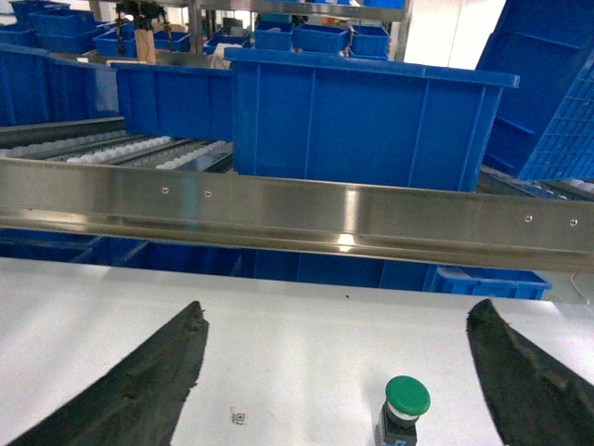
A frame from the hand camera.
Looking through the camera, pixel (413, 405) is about 30.7 centimeters away.
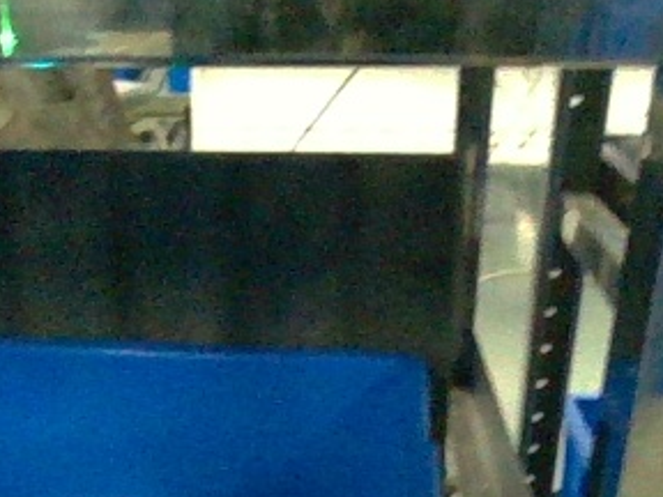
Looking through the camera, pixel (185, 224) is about 54.4 centimeters away.
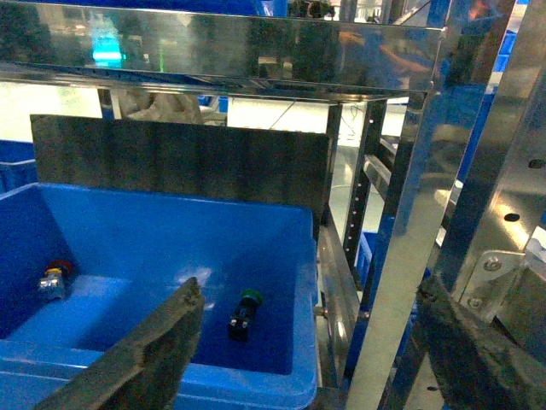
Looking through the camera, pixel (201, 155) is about 53.5 centimeters away.
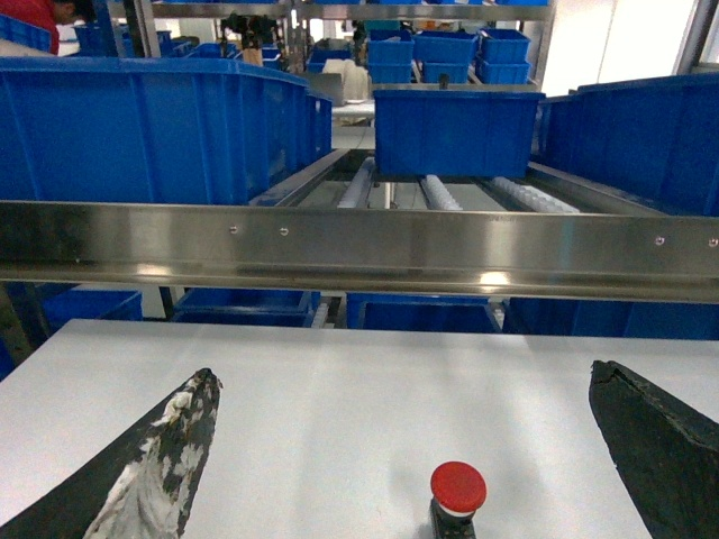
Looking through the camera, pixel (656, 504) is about 8.4 centimeters away.
